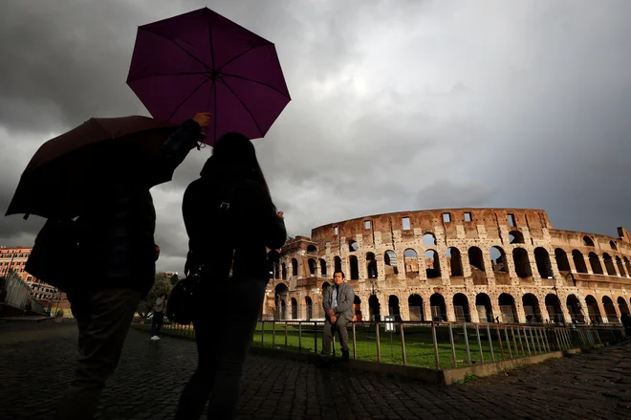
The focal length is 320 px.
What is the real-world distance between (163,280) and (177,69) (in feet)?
157

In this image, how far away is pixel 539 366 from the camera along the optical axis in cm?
614

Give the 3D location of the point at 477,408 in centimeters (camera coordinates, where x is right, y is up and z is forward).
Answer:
(160, -196, 312)

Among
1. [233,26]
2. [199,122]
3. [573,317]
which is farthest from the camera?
[573,317]

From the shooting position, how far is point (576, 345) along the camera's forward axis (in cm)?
1113

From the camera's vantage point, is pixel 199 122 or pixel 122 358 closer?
pixel 199 122

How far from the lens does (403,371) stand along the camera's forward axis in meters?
4.57

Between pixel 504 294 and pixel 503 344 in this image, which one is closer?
pixel 503 344

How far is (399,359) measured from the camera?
6.27 meters

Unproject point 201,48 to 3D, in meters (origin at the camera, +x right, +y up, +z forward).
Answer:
(-1.01, 1.44, 2.80)

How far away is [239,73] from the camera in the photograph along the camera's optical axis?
115 inches

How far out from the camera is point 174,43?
279cm

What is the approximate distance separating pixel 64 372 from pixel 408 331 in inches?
635

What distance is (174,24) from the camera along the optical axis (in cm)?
272

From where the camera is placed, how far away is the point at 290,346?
817 cm

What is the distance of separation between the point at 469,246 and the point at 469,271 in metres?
2.41

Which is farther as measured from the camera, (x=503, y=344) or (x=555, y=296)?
(x=555, y=296)

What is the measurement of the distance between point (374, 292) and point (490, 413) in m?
28.6

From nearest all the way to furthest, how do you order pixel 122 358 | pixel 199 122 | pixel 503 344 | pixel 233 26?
pixel 199 122, pixel 233 26, pixel 122 358, pixel 503 344

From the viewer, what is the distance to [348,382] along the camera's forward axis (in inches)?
171

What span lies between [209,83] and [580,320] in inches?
1469

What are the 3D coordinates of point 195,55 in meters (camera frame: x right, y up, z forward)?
(-1.07, 1.38, 2.81)

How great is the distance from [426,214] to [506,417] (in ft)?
98.8
